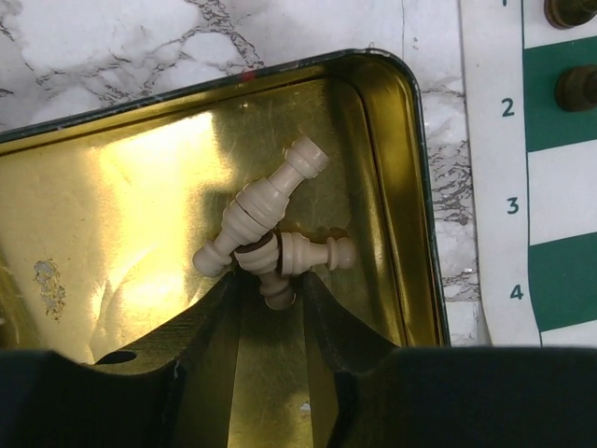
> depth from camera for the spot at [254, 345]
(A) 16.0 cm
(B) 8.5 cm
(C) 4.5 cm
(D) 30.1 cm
(A) 16.0 cm
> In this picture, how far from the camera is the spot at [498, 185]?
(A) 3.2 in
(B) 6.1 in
(B) 6.1 in
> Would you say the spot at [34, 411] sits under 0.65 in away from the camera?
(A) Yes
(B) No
(B) No
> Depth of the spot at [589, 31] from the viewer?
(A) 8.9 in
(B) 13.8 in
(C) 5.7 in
(C) 5.7 in
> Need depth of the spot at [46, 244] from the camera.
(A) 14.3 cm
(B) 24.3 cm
(A) 14.3 cm
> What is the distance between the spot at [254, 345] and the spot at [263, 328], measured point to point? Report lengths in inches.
0.3 in
